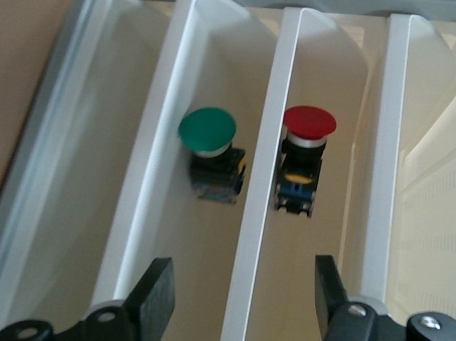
Query: When the green-capped button near column 207, row 131 is pulled away from the red button near column 310, row 123, which side of the green-capped button near column 207, row 131 goes first, right or left?
[1] left [2] right
Result: 1
Query: Trimming a strip off just one side edge, which side, right or left, would you crop to cut out the green-capped button near column 207, row 131 but keep the red button near column 310, row 123?
[1] right [2] left
Result: 2
